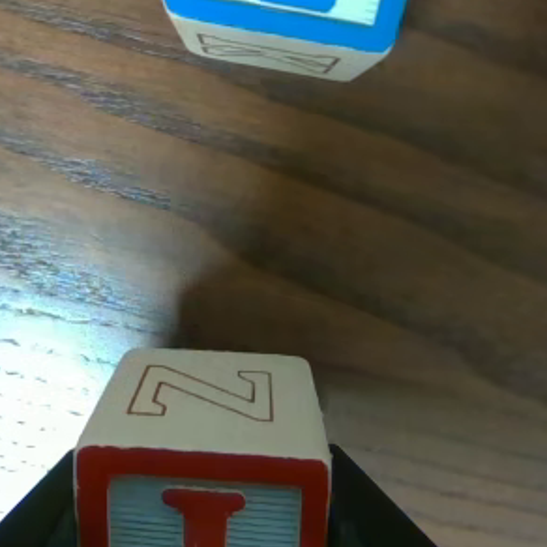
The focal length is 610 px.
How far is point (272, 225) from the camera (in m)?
0.109
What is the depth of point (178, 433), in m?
0.074
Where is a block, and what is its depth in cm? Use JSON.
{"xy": [203, 450], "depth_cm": 7.1}
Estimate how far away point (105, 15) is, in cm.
10.5
